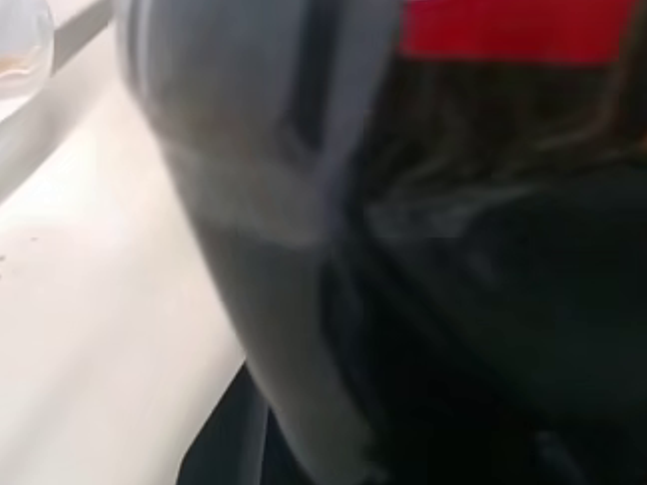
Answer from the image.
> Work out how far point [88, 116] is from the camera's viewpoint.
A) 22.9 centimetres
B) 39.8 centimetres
A
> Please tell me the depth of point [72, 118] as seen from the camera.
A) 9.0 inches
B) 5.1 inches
A
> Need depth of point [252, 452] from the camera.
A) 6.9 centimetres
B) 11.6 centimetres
A
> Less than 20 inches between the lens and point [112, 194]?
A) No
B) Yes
B
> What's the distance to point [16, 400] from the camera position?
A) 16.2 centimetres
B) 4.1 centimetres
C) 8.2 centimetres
A
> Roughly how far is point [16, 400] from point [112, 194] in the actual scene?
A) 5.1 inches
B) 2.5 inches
B
